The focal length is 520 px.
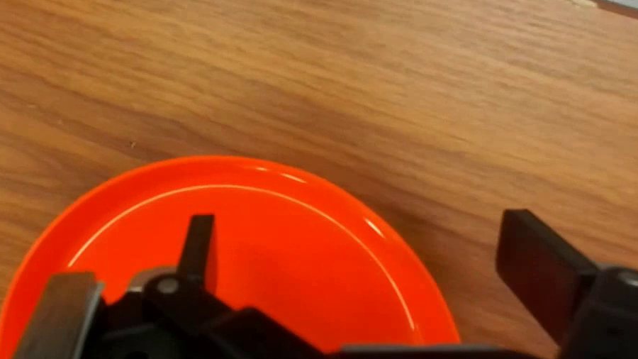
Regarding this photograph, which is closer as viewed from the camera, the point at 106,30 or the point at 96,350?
the point at 96,350

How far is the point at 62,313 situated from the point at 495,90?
0.587 ft

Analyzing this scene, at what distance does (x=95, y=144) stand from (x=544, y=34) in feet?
0.618

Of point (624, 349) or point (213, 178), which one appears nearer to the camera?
point (624, 349)

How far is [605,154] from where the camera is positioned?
21.7 cm

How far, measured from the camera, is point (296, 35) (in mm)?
215

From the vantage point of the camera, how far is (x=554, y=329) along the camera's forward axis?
0.140 metres

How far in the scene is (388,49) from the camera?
21.5cm

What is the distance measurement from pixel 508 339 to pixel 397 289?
53 mm

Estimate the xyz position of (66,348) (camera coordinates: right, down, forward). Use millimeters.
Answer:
(-45, 30, 89)

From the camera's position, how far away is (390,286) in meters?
0.213

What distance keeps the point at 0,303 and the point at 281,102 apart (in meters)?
0.155

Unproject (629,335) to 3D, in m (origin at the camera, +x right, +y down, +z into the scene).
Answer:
(0.054, 0.027, 0.096)

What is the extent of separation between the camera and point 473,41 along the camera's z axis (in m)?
0.214

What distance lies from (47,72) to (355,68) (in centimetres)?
13.2

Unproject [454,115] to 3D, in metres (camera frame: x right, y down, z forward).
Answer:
(0.054, -0.026, 0.217)

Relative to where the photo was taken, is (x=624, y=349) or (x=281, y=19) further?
(x=281, y=19)

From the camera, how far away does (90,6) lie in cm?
21.2

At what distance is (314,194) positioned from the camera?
204mm

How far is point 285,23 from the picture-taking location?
215 millimetres

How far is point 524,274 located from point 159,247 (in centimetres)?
13.7
